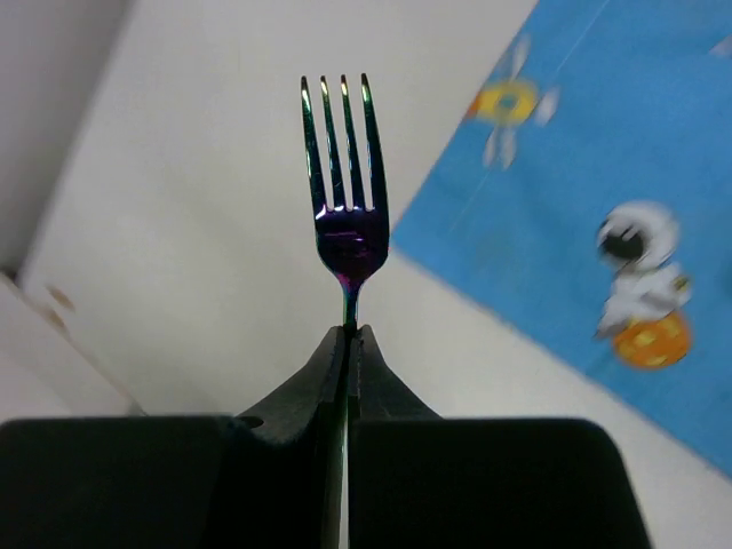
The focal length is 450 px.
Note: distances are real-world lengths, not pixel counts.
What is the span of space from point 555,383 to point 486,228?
0.308 feet

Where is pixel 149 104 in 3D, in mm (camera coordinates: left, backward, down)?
(157, -322, -124)

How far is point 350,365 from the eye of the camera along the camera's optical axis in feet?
0.357

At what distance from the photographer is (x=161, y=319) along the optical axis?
13.05 inches

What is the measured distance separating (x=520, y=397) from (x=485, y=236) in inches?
3.67

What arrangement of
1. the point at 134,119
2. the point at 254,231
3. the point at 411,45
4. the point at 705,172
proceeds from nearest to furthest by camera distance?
the point at 705,172
the point at 411,45
the point at 254,231
the point at 134,119

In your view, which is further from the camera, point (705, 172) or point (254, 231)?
point (254, 231)

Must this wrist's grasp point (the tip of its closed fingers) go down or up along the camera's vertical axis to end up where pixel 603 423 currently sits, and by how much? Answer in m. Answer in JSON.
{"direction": "down", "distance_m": 0.059}

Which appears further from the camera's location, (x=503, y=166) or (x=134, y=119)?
(x=134, y=119)

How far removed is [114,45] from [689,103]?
371 mm

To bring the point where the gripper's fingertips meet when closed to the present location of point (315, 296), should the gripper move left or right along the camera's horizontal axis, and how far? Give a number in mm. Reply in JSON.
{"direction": "left", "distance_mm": 29}

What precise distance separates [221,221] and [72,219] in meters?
0.140

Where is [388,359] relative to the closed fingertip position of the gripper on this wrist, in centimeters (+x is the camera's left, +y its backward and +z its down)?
(-1.8, -12.9, 3.1)

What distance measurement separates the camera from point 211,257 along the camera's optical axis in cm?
31.4

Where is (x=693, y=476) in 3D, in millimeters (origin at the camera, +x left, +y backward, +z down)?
(-167, -230, 102)

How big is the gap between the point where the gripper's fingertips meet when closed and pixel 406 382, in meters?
0.137

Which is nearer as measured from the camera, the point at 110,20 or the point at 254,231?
the point at 254,231

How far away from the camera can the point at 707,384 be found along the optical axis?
0.735 feet

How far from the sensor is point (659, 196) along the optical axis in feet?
0.737

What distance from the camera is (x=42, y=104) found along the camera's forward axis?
338mm

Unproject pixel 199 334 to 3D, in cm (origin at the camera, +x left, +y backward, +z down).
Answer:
(12.0, -32.2, 4.0)

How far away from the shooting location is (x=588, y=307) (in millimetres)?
239

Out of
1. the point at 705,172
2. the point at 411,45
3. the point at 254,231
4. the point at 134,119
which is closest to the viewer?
the point at 705,172

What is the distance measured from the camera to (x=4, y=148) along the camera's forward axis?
0.335 meters

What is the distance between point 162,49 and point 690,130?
0.329m

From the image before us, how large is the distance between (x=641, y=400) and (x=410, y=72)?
22.0cm

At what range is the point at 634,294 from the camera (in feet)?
0.760
